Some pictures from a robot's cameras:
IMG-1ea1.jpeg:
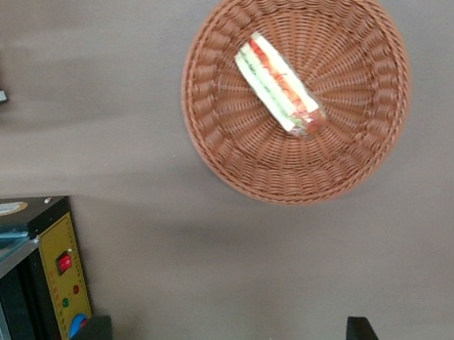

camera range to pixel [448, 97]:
54.9 cm.
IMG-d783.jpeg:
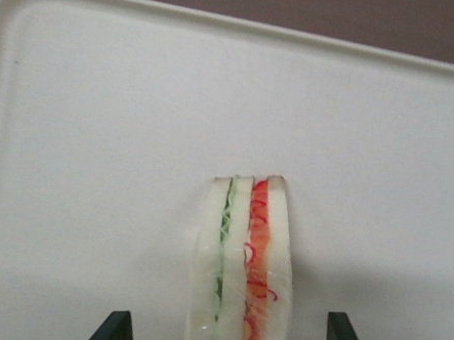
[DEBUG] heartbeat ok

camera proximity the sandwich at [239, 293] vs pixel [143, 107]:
The sandwich at [239, 293].
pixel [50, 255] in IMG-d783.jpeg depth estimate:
27.0 cm.
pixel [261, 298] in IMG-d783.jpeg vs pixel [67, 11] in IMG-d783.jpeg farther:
Pixel [67, 11] in IMG-d783.jpeg.
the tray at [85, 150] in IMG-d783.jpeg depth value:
27.0 cm.
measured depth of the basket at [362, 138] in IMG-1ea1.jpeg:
55.2 cm.
